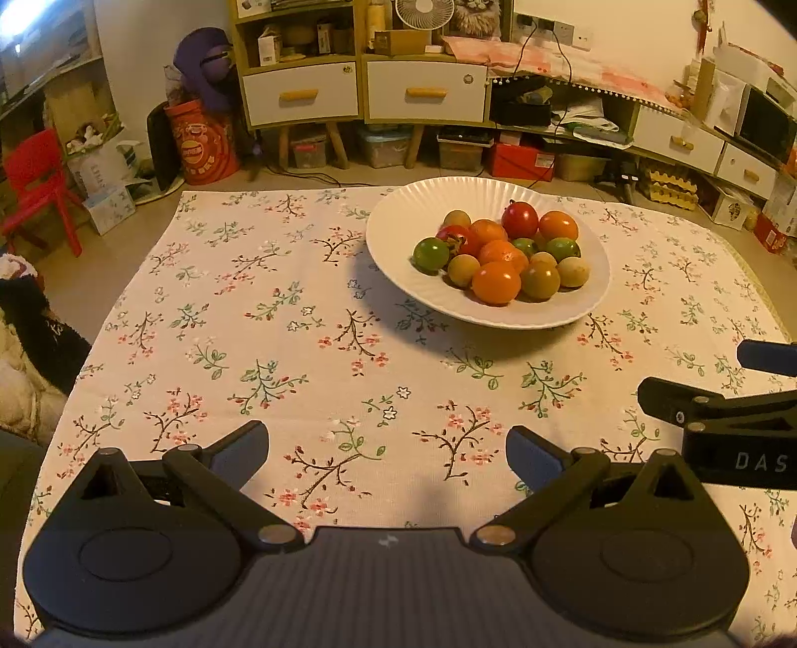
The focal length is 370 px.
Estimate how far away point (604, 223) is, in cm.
38.0
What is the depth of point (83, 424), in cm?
22.5
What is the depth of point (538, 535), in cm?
5.8
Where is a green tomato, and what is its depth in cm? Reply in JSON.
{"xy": [430, 255], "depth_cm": 27.9}
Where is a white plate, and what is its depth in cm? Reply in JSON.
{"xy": [411, 215], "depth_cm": 33.1}
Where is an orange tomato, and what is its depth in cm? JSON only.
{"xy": [496, 284], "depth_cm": 25.4}
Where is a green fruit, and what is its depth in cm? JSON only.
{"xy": [560, 248], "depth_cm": 27.8}
